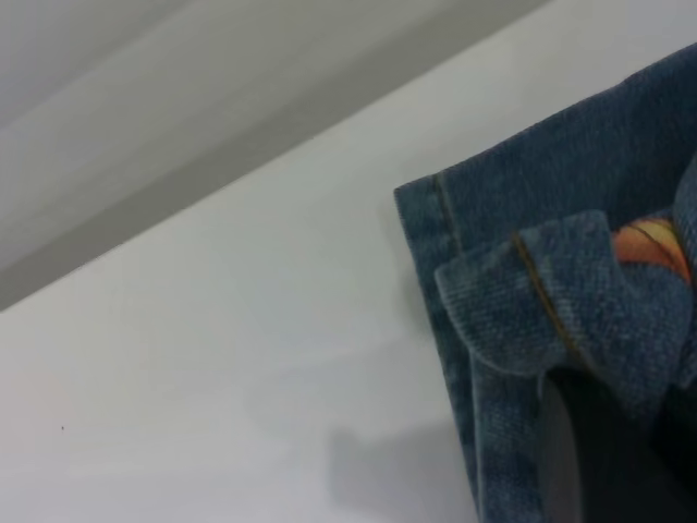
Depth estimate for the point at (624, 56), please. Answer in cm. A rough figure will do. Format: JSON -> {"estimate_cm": 24}
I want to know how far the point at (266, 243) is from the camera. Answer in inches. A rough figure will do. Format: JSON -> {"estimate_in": 10}
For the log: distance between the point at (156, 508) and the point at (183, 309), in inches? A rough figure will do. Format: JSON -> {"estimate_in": 3}
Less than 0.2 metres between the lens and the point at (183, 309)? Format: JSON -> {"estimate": false}
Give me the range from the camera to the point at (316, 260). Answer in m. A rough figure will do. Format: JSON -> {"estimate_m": 0.26}
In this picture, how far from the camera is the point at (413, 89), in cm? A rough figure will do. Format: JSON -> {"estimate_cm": 26}
